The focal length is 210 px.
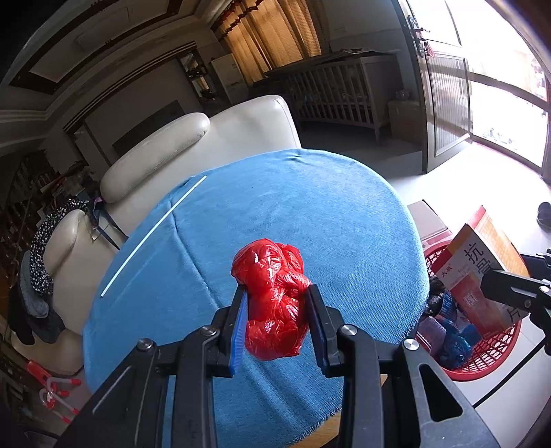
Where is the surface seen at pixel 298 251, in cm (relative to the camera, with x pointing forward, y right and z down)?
(13.7, 1.5, 1.0)

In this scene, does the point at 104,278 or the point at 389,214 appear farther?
the point at 104,278

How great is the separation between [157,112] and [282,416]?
4.853 meters

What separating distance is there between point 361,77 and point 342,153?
74.2 cm

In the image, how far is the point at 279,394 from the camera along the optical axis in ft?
0.625

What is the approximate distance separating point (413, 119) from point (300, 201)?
1.689 m

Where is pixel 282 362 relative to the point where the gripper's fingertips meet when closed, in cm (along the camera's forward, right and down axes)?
(8.7, 0.9, 11.3)

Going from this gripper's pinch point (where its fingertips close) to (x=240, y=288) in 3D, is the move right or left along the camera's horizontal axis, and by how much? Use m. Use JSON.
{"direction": "left", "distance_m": 0.019}

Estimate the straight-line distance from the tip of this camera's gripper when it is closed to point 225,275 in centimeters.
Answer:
24.1

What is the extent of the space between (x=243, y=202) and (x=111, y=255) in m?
0.687

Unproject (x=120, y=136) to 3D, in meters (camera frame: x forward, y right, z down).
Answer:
(3.144, -3.225, -2.088)

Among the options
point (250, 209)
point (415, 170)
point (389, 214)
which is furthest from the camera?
point (415, 170)

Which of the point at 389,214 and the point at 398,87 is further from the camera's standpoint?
the point at 398,87

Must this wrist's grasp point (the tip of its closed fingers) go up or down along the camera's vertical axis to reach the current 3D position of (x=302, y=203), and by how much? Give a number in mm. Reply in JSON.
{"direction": "up", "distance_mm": 100}

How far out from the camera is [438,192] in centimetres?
104.2

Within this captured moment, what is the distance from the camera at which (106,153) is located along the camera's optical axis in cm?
311.9

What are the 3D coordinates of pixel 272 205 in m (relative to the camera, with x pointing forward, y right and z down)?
(0.449, -0.006, -0.067)

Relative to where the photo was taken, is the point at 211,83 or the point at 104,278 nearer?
the point at 104,278

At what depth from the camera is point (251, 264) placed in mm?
116

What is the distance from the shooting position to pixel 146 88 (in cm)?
297.0

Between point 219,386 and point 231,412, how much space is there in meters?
0.040

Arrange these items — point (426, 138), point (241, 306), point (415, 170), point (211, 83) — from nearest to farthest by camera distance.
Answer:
point (241, 306)
point (426, 138)
point (415, 170)
point (211, 83)

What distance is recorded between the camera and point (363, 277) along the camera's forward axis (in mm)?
259

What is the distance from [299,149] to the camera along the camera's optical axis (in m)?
0.619

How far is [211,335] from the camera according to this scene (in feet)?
0.245

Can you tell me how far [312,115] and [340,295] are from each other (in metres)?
2.422

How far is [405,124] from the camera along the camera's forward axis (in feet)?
4.603
